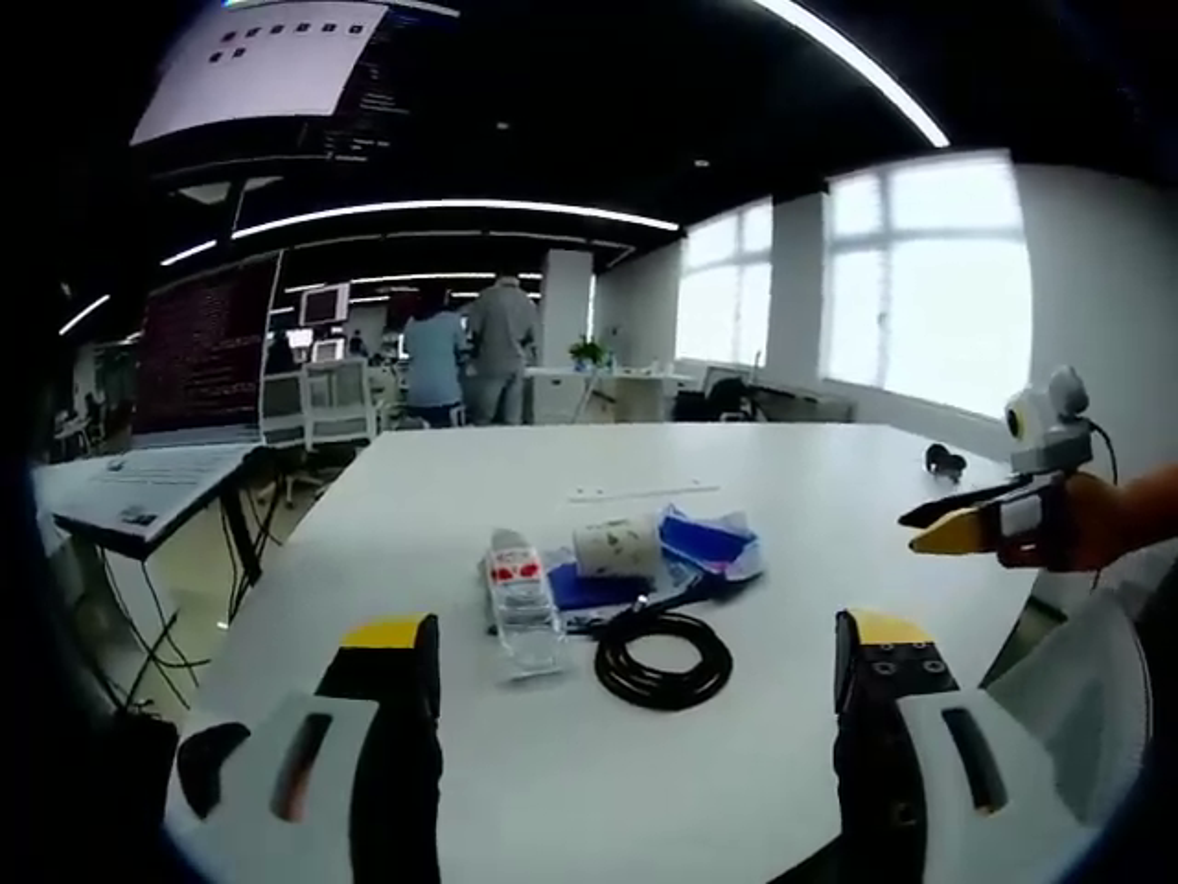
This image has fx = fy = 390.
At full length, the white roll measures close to 82 mm.
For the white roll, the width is 56 mm.
